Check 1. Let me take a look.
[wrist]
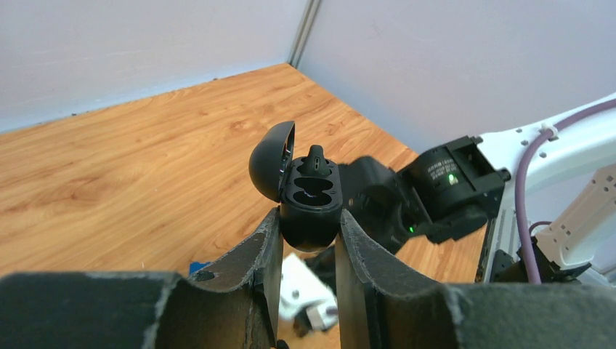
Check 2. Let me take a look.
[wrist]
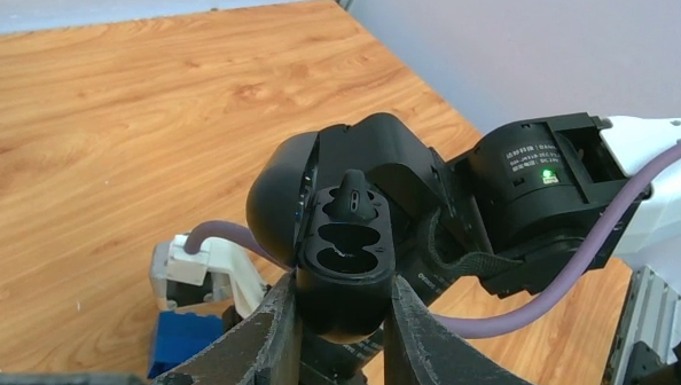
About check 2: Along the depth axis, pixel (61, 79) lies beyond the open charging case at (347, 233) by 37.6 cm.
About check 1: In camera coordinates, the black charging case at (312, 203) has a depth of 12.3 cm.
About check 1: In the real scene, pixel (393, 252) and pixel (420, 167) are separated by 9.1 cm, point to point.
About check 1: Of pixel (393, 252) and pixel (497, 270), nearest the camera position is pixel (393, 252).
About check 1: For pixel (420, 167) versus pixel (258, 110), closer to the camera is pixel (420, 167).
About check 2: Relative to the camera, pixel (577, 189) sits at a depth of 23.7 cm.
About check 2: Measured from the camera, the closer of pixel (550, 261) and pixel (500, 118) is pixel (550, 261).
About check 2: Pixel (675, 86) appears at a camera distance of 71.6 cm.
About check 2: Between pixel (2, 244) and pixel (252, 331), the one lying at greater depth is pixel (2, 244).
